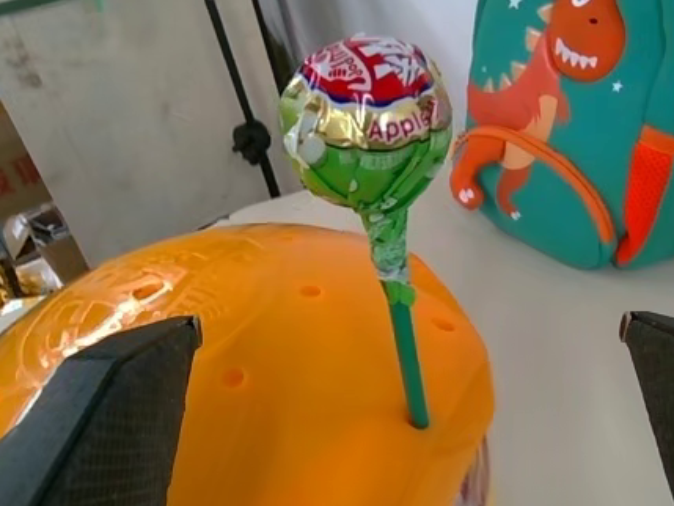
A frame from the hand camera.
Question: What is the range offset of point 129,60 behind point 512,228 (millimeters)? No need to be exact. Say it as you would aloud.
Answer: four hundred eighty-seven millimetres

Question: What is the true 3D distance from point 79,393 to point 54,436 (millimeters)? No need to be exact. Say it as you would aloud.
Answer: seven millimetres

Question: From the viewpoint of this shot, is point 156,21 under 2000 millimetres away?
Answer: yes

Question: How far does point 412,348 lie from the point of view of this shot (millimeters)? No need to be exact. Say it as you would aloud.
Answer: one hundred twenty millimetres

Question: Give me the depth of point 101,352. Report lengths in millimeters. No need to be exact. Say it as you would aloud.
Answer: eighty-three millimetres

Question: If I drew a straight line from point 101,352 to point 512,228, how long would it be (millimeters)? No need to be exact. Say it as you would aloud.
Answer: four hundred eighty-six millimetres

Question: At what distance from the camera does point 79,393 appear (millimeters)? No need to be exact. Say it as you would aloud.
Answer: seventy-two millimetres

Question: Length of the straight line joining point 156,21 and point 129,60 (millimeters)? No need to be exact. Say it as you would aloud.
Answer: seventy-four millimetres

